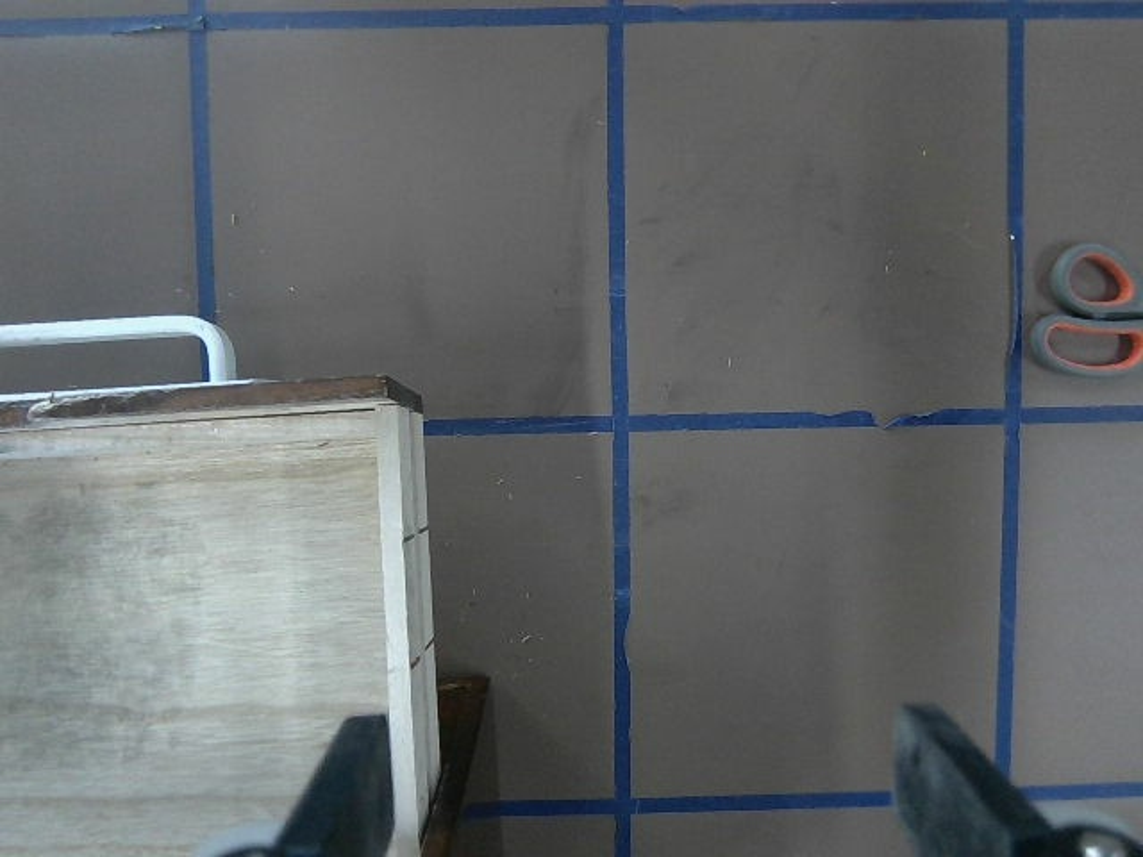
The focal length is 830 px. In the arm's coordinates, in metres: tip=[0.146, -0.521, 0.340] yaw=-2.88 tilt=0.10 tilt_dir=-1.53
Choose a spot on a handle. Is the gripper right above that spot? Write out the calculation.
Handle: at (1058, 365)
Going straight down, the gripper lands at: (588, 523)
Gap right in the picture ≈ 0.279 m
Gap up in the picture ≈ 0.090 m
Picture right, in the arm's axes = (cos(yaw), sin(yaw)) = (cos(-2.88), sin(-2.88)) = (-0.966, -0.259)
Picture up, in the arm's axes = (-sin(yaw), cos(yaw)) = (0.259, -0.966)
Move = gap right * picture right + gap up * picture up = 0.279 * (-0.966, -0.259) + 0.090 * (0.259, -0.966) = (-0.246, -0.159) m
Target = tip + move = (0.146, -0.521) + (-0.246, -0.159) = (-0.100, -0.680) m
Distance to move = sqrt((-0.246)^2 + (-0.159)^2) = 0.293 m
Lined up (within 0.02 m)? 0.293 >= 0.02, so no
